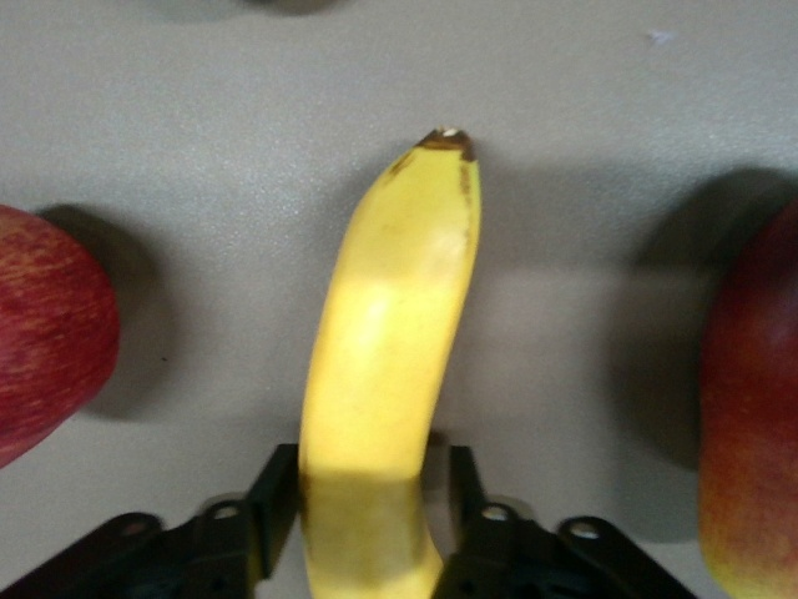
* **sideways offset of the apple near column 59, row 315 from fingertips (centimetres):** 7.7 left
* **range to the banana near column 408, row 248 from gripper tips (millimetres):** 90
